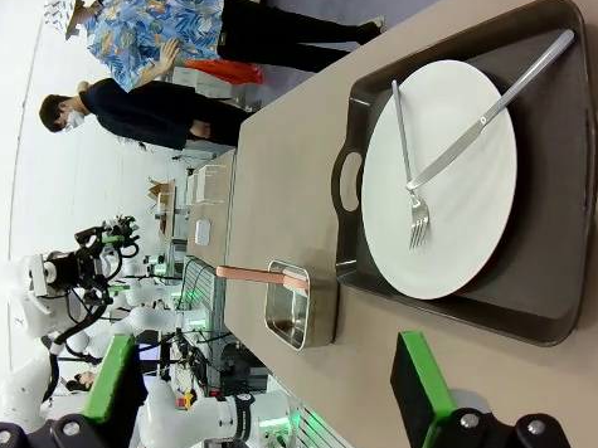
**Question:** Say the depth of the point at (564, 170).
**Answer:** 0.337 m

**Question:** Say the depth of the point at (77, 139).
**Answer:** 4.297 m

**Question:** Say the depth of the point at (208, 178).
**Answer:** 2.353 m

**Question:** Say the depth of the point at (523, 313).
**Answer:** 0.368 m

